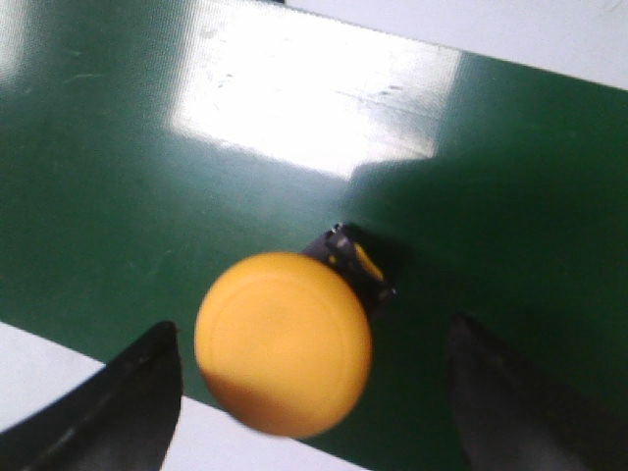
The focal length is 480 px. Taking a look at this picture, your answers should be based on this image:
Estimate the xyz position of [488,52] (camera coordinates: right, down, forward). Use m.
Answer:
(0.082, -0.079, 0.225)

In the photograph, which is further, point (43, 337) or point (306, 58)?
point (43, 337)

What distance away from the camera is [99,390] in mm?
83

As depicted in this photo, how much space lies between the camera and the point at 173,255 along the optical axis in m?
0.183

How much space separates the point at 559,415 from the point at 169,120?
0.508ft

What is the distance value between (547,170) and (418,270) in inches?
2.06

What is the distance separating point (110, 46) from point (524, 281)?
17.0cm

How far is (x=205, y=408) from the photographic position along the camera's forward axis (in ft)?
0.857

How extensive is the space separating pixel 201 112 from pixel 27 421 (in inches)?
4.93

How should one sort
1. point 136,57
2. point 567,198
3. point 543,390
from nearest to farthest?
1. point 543,390
2. point 567,198
3. point 136,57

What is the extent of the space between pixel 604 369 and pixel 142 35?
0.197 metres

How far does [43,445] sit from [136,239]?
0.408ft

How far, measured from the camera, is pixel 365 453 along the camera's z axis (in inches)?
6.83

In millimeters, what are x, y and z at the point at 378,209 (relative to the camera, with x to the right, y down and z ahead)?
(23, -5, 168)

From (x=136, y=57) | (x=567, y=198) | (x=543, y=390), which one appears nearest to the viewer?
(x=543, y=390)

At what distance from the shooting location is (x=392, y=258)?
16.8 cm

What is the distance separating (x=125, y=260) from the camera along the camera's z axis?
187 mm

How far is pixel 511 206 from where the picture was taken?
160 mm

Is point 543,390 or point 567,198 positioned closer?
point 543,390

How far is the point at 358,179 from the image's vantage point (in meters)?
0.168

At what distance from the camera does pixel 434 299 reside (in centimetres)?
16.6

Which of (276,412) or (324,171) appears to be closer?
(276,412)

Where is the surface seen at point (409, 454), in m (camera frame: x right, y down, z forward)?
(0.034, 0.081, 0.171)
